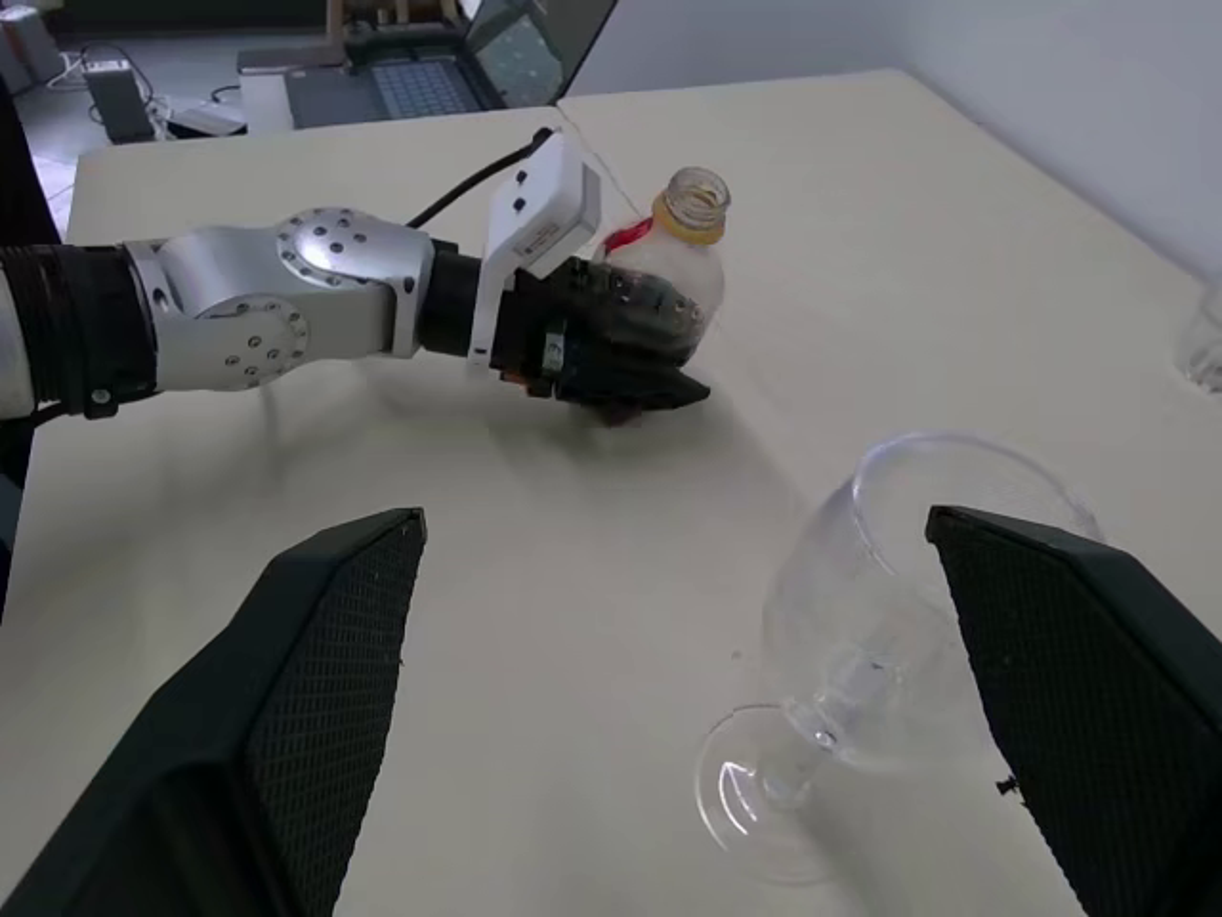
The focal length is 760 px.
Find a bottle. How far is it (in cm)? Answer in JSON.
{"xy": [663, 258], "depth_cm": 36.1}
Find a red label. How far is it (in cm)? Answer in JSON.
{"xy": [638, 230], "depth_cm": 36.3}
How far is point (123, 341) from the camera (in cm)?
29.9
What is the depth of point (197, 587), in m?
0.346
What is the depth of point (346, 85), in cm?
102.6
